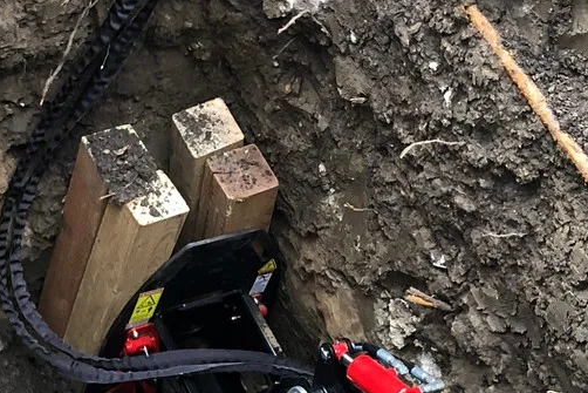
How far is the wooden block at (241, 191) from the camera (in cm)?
383.0
